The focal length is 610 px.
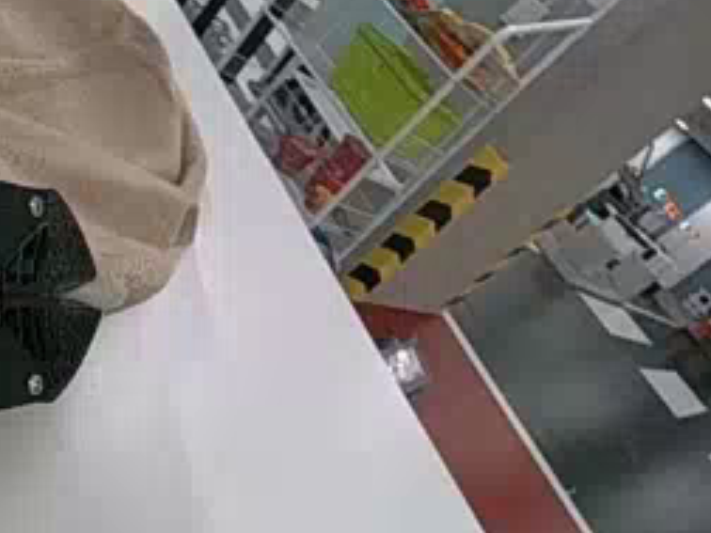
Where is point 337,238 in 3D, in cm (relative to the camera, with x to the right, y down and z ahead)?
(-6.0, -8.4, 187.3)

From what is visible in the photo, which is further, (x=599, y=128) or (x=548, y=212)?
(x=548, y=212)

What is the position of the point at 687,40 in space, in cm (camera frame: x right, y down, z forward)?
(110.6, -75.6, 217.8)

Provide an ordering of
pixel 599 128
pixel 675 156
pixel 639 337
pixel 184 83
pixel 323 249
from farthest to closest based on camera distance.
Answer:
pixel 675 156
pixel 639 337
pixel 599 128
pixel 323 249
pixel 184 83

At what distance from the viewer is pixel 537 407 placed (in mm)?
3332

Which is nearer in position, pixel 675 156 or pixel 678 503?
pixel 678 503

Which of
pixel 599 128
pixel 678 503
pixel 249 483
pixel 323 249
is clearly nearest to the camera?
pixel 249 483

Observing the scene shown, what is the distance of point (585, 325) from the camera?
562.7 centimetres

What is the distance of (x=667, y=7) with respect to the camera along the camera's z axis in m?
1.977

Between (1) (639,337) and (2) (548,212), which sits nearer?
(2) (548,212)

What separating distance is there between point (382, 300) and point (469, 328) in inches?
33.98

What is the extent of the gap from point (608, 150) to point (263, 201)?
7.419ft

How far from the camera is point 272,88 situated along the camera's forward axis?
223.0cm

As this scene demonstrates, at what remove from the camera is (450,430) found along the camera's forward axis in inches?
94.76

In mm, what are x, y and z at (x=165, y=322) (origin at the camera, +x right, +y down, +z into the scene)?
(-121, 36, 377)

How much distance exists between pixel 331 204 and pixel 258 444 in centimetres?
135.0

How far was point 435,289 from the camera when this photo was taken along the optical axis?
9.378 feet

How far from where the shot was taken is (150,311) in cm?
37.6

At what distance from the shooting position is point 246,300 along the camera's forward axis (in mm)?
459

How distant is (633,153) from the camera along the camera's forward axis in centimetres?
265.9

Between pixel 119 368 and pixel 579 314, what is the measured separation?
19.385ft

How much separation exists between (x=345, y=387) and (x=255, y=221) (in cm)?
17.8

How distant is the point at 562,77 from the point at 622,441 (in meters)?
2.810
